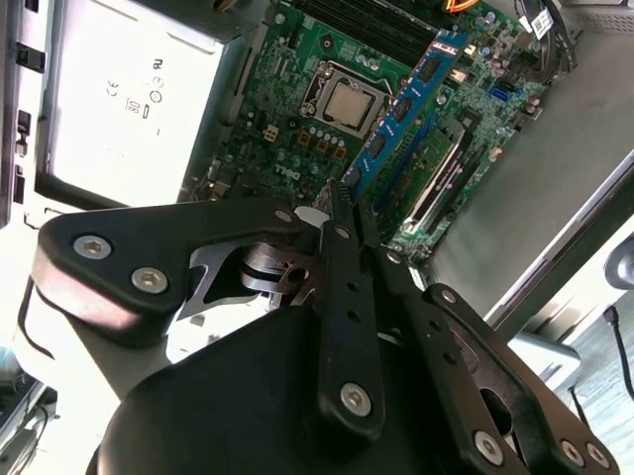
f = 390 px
Of the spot at pixel (198, 71) and the spot at pixel (318, 114), the one farther from the camera is the spot at pixel (318, 114).
The camera sees the spot at pixel (143, 43) at a depth of 7.8in.
The estimated depth of the spot at pixel (461, 292) from the camera is 14.5in.
The spot at pixel (397, 245) and the spot at pixel (396, 45) differ in depth, and the closer of them is the spot at pixel (396, 45).
The estimated depth of the spot at pixel (121, 272) from the camera is 3.0in.
The spot at pixel (143, 43) and the spot at pixel (461, 292) are 12.6in apart.
